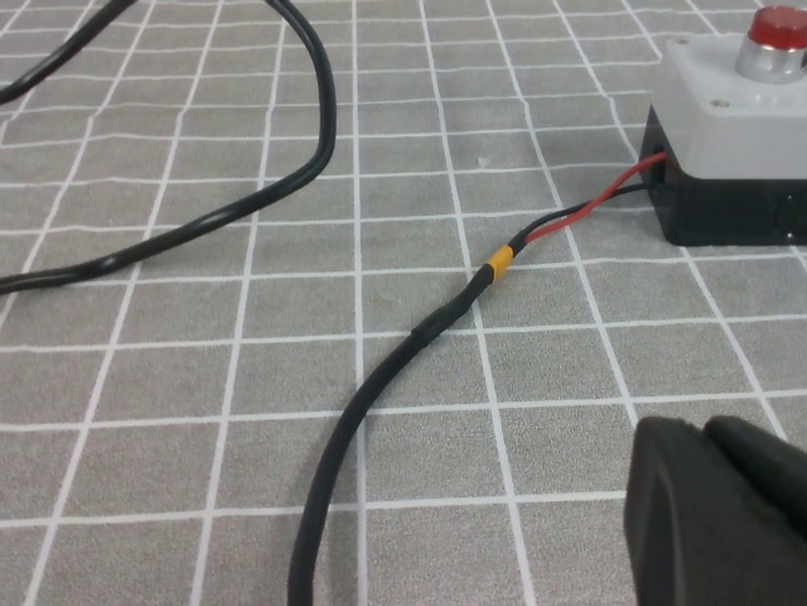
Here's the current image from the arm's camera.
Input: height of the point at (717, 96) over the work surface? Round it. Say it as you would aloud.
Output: Six centimetres.
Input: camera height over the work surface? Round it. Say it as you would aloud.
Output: Twenty-one centimetres.
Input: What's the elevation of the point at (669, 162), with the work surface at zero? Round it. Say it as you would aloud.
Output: Three centimetres.
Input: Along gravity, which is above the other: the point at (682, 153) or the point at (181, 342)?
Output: The point at (682, 153).
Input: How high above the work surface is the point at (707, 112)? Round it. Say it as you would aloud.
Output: Six centimetres.
